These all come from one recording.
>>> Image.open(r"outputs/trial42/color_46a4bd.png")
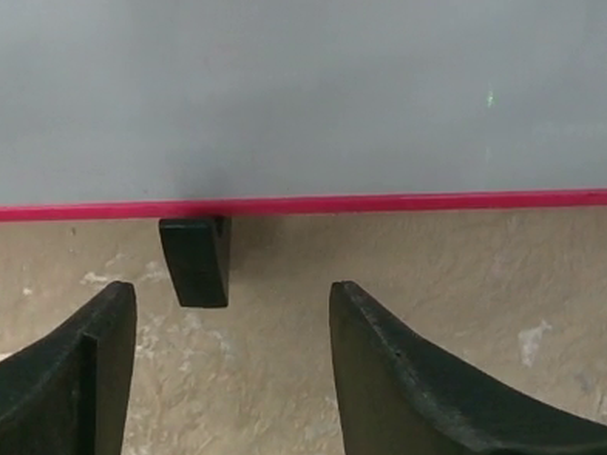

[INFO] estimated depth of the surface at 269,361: 20 cm
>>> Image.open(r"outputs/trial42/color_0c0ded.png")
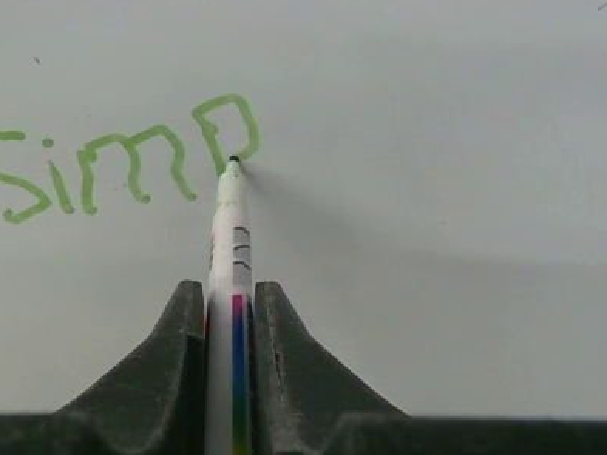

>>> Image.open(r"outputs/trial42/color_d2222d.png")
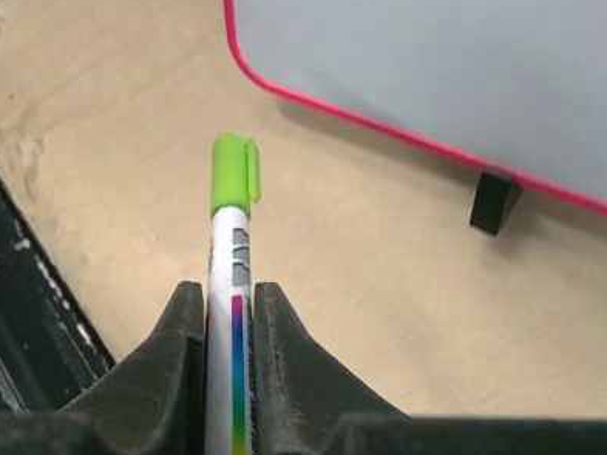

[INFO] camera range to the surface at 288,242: 35 cm
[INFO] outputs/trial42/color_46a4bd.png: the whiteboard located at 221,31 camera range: 12 cm
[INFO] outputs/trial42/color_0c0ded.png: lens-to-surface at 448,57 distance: 19 cm
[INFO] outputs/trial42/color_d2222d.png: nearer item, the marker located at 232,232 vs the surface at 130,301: The marker located at 232,232
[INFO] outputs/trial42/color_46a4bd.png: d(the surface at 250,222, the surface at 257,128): 6 cm
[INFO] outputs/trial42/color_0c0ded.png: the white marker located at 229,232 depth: 17 cm
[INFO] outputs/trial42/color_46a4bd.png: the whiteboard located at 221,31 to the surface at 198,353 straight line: 10 cm
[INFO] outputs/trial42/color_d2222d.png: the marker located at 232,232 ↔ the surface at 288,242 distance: 18 cm
